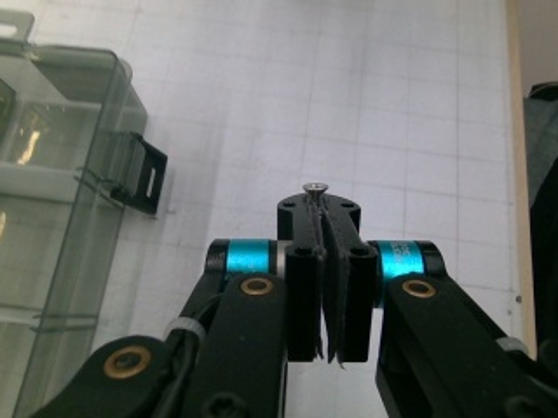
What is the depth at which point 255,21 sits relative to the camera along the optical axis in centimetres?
19.5

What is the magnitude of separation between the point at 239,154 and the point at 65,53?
0.258ft

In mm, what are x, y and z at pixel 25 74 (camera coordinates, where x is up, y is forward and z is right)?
(56, 156, -106)

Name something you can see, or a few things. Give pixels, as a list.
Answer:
- small screw (313,187)

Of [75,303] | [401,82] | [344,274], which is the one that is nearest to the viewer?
[344,274]

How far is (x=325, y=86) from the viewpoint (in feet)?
0.609

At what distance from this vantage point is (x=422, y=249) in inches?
3.09

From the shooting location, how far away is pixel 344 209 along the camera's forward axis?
3.76 inches

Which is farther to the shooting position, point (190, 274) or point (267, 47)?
point (267, 47)

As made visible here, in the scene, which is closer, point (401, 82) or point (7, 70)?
point (7, 70)

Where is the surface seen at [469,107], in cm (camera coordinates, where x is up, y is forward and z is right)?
(5.0, 18.4, 9.3)

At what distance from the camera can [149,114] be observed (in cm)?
18.0

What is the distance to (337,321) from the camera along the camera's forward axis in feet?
0.255

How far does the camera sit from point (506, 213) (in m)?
0.170

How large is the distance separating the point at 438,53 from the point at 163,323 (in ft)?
0.605

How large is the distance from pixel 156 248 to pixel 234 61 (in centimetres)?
9.9

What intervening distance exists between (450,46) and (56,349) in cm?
21.8

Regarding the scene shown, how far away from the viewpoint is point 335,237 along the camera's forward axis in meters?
0.081
